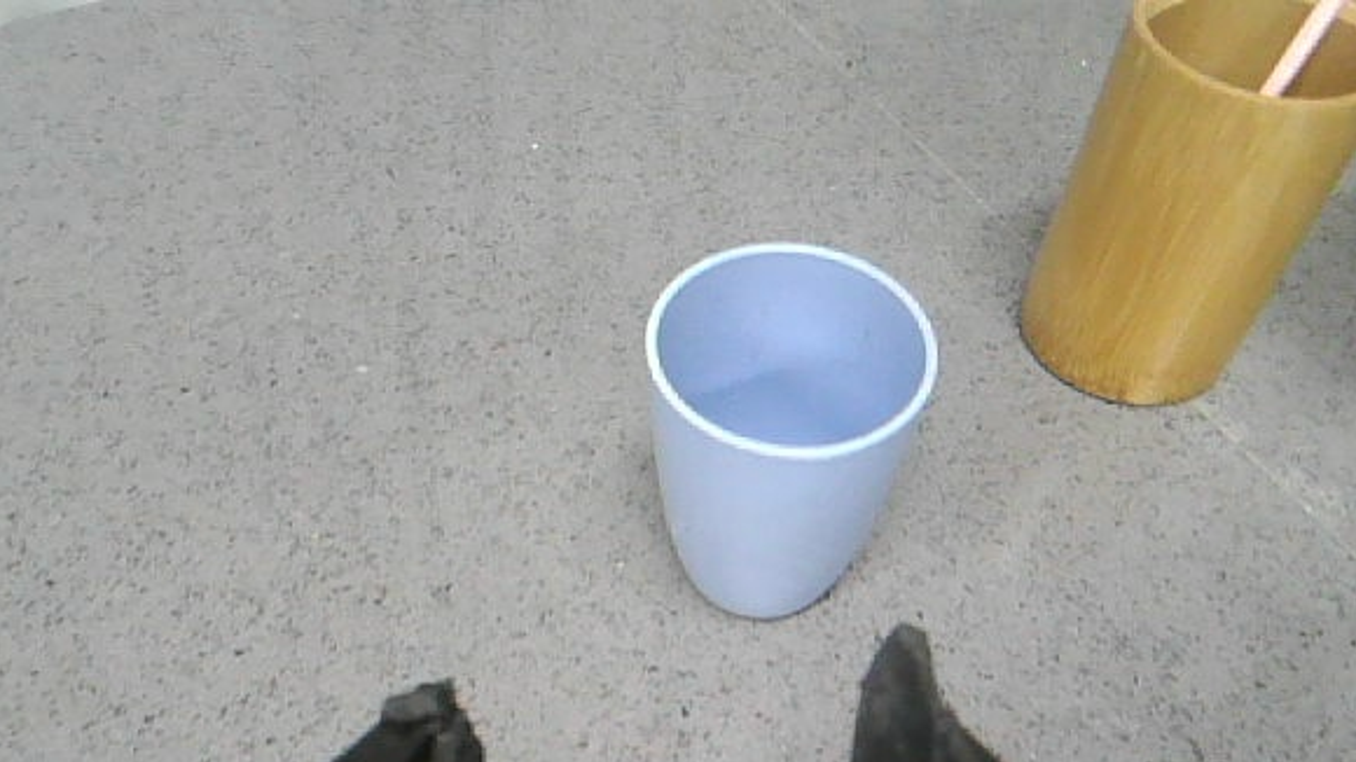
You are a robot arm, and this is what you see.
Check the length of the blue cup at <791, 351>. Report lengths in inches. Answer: 4.4 in end to end.
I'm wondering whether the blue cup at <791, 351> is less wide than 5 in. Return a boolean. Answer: True
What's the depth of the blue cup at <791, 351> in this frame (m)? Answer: The depth is 0.354 m.
